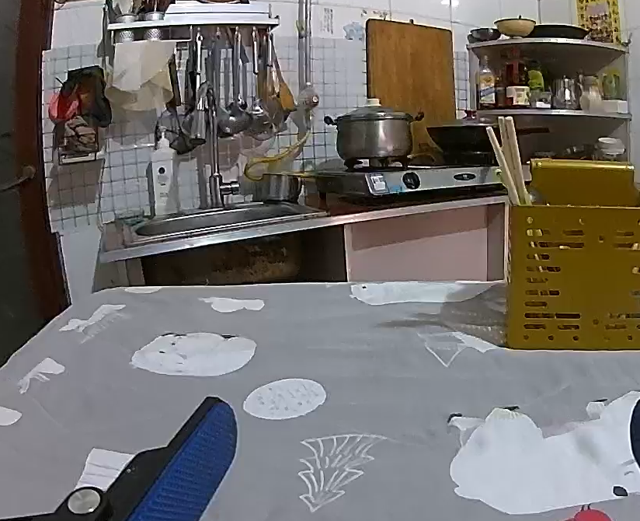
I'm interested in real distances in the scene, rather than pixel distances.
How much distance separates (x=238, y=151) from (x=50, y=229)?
706mm

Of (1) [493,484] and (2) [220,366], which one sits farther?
(2) [220,366]

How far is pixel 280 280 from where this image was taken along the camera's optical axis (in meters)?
1.281

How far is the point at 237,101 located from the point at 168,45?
1.043 ft

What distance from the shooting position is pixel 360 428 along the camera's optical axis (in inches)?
11.90

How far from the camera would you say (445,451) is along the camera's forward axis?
10.51 inches

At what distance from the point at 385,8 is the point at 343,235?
1.121 m

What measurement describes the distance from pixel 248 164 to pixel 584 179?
1.332 m

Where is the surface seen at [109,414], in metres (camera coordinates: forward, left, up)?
(0.330, 0.167, -0.113)

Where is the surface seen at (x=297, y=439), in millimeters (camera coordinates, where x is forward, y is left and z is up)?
(296, 18, -114)

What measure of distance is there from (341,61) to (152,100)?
2.472ft

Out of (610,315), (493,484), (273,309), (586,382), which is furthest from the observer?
(273,309)

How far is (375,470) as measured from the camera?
257mm

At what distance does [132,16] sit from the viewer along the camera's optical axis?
1.330 meters

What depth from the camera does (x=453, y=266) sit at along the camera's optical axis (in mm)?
1481

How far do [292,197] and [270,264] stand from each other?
0.405 meters

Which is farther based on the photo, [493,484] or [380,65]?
[380,65]

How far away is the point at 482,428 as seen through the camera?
0.284m

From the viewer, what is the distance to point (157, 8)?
1374mm

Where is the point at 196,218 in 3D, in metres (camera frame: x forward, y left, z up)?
(1.359, 0.362, 0.118)

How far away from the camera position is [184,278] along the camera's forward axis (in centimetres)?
117.7

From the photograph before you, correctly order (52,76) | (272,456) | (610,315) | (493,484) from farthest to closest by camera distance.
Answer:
(52,76), (610,315), (272,456), (493,484)

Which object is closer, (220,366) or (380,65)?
(220,366)
